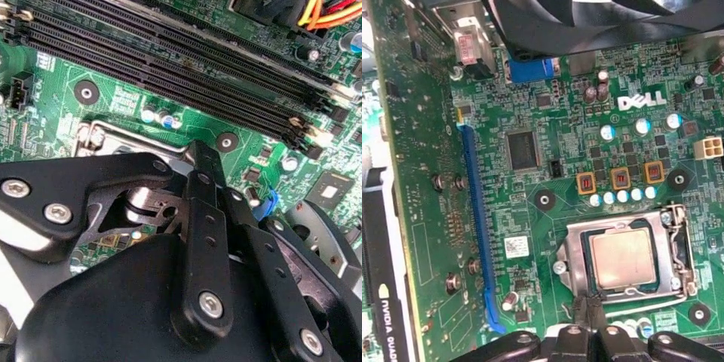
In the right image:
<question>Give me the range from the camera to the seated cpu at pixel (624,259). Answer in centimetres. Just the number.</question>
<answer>16</answer>
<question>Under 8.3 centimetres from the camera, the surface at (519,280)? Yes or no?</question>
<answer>no</answer>
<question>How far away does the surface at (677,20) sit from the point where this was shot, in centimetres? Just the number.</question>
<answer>11</answer>
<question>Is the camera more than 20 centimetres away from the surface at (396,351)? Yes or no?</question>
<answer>no</answer>
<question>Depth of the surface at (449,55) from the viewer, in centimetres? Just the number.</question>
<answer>16</answer>
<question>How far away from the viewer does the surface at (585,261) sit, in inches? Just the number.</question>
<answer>6</answer>
